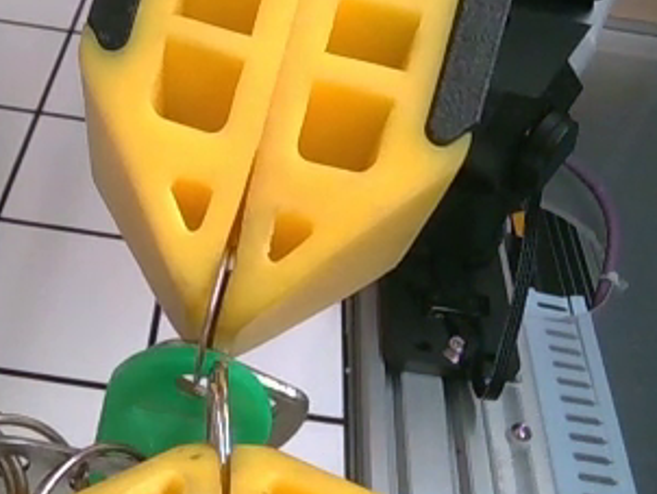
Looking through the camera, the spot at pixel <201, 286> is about 103 millimetres away.
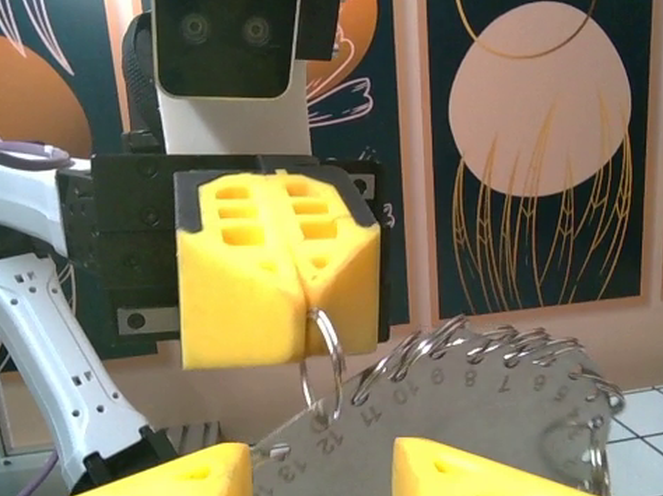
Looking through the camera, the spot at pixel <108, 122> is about 674 millimetres away.
